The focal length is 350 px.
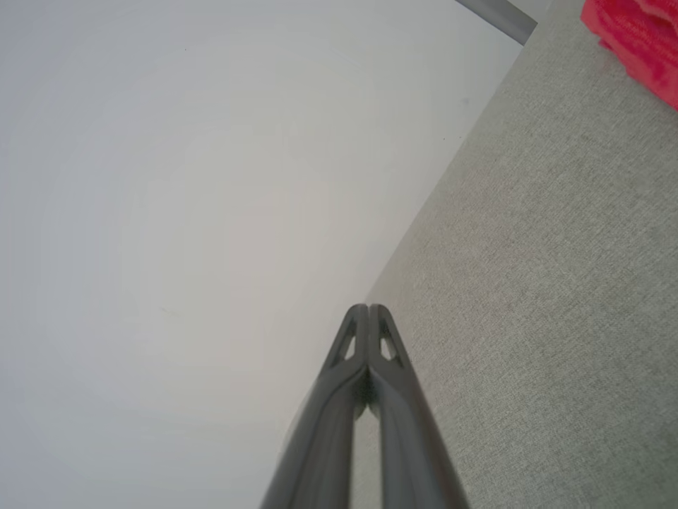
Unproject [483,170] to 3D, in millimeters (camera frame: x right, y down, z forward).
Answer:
(124, -72, 290)

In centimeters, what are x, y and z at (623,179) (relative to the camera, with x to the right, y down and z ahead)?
(14.3, -3.8, 16.1)

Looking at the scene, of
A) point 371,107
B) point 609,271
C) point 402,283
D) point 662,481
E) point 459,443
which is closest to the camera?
point 662,481

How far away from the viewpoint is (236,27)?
18.09 inches

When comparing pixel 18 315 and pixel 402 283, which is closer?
pixel 402 283

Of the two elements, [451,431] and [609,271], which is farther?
[451,431]

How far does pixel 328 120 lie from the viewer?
50.8 cm

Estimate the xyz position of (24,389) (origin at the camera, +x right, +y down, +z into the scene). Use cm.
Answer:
(-52.9, 22.8, 60.0)

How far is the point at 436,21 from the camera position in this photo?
1.567ft

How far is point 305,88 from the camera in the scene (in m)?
0.49

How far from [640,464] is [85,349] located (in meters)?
0.71

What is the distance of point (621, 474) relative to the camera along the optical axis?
12.6cm

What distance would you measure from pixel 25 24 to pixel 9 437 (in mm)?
665

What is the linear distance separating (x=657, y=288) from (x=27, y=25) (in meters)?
0.67

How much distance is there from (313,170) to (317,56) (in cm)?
15.4

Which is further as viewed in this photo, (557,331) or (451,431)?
(451,431)

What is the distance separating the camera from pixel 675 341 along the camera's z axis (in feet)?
0.40

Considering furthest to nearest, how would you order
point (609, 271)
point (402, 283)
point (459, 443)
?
point (402, 283), point (459, 443), point (609, 271)

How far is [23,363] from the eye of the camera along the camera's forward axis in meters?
0.58

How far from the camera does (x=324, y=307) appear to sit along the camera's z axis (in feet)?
2.02

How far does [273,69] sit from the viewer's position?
47.9cm

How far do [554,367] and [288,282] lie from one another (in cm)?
46.5

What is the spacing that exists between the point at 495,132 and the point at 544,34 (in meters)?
0.09
